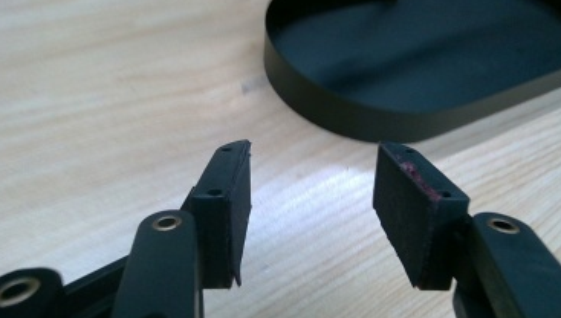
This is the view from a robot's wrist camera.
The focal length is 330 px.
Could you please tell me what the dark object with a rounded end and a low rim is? It looks like a shallow tray.
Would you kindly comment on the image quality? Slightly soft and low in resolution
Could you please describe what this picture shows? A dark gripper with two open jaws is held over a light wooden surface, with a dark, shallow, round-cornered container near the top right.
Work out whether pixel (466, 242) or the tray at pixel (418, 112) is the more distant one. tray at pixel (418, 112)
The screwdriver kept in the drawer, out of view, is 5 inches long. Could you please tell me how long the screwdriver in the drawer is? 5 inches
What distance is pixel (48, 161) from the camera at? Answer in centimetres. Just the number. 17
